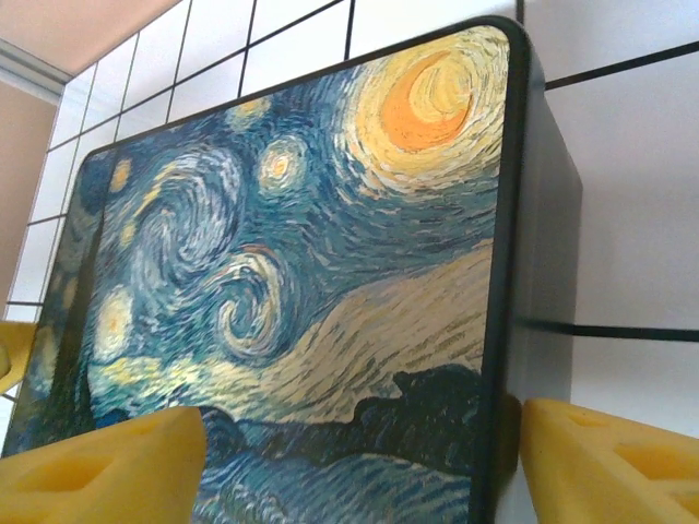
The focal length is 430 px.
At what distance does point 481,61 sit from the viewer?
0.320ft

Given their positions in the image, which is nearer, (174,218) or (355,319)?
(355,319)

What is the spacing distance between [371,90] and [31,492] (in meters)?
0.11

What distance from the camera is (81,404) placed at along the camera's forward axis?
0.577 ft

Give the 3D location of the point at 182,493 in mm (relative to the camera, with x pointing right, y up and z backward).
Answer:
(-33, -45, -84)

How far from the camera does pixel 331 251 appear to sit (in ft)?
0.37

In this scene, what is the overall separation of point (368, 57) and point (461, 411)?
95 millimetres

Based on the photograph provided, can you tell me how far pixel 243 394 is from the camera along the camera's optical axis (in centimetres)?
12.0

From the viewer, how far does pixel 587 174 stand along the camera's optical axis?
16.0 centimetres

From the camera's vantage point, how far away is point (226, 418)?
122 mm

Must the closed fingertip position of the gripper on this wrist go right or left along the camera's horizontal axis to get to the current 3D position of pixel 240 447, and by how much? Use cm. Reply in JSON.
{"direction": "left", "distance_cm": 3.1}

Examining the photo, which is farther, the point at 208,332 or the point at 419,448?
the point at 208,332

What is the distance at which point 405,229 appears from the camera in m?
0.10

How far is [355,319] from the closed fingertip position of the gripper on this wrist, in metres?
0.02

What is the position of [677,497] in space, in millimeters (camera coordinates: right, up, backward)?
(43, -30, -56)

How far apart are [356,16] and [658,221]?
20.2 centimetres

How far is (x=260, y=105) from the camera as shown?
0.14m

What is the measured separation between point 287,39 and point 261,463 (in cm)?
27.6

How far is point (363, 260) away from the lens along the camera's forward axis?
10.5 centimetres

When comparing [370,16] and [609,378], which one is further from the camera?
[370,16]

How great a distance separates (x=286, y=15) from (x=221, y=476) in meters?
0.30

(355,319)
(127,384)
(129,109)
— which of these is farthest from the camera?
(129,109)

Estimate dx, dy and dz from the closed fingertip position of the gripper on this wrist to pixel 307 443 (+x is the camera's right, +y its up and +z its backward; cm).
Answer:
(-1.2, -0.8, -1.0)

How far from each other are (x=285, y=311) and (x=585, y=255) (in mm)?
110

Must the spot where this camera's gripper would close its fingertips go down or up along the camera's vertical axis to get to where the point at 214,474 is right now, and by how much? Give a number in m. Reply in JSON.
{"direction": "down", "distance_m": 0.024}

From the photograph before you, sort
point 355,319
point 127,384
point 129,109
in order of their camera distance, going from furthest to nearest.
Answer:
point 129,109 → point 127,384 → point 355,319

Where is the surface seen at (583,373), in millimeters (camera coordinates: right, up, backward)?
(81, -37, -147)
